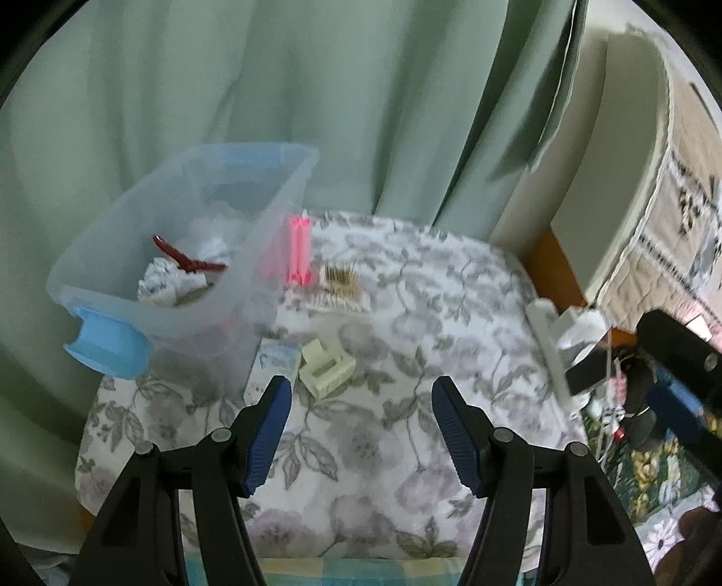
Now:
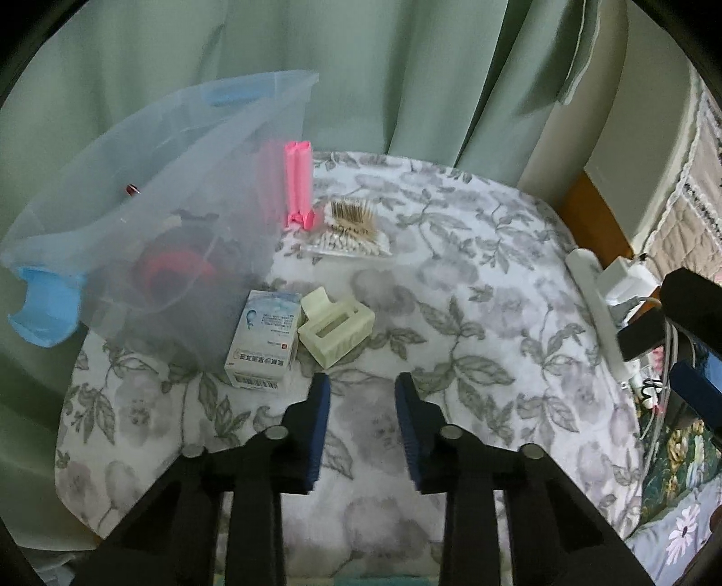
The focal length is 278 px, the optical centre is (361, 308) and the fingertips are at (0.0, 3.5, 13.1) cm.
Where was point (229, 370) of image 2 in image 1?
[247, 399]
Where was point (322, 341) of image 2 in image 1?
[317, 380]
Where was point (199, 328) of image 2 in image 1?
[219, 363]
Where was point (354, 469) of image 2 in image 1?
[339, 473]
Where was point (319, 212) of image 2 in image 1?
[315, 273]
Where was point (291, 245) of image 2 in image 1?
[292, 299]
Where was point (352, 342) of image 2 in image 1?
[339, 381]
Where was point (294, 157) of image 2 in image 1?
[297, 230]
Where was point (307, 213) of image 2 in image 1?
[304, 273]
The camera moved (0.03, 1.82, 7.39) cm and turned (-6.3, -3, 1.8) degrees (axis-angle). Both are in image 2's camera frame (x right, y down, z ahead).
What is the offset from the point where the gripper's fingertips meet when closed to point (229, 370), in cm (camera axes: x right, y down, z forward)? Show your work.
Same point in image 1: (247, 399)
Lens distortion: large, but it mostly cancels out here
Corrected for the turn = (247, 399) rotated by (6.3, 3, -1.8) degrees = (269, 368)
Disparity in x = 269 - 229 = 40 px
Pixels from centre = 269 - 361 = -92 px
Depth = (focal length × move right - pixels from centre × move ahead) / disparity = (278 × 0.03 - (-92) × 7.39) / 40 = (8.34 - (-679.88)) / 40 = 688.22 / 40 = 17.2 cm
Right of the camera ≈ -9.0 cm
Down from the camera ≈ 4.3 cm
From the fingertips = (right, down, depth) - fingertips = (-9.0, 4.3, 17.2) - (0.0, 3.5, 13.1) = (-9.0, 0.8, 4.1) cm
If I closed now, would that point be between the fingertips? no
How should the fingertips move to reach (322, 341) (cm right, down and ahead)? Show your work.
Same point in image 1: (317, 380)
Lens distortion: too large to triangulate
Estimated depth ≈ 19.5 cm
Right of the camera = (x - centre x) × depth / focal length = (322 - 361) × 19.5 / 278 = -2.7 cm
Down from the camera = (y - centre y) × depth / focal length = (341 - 308) × 19.5 / 278 = 2.3 cm
From the fingertips = (right, down, depth) - fingertips = (-2.7, 2.3, 19.5) - (0.0, 3.5, 13.1) = (-2.7, -1.2, 6.4) cm
If I closed now, would that point be between the fingertips? no
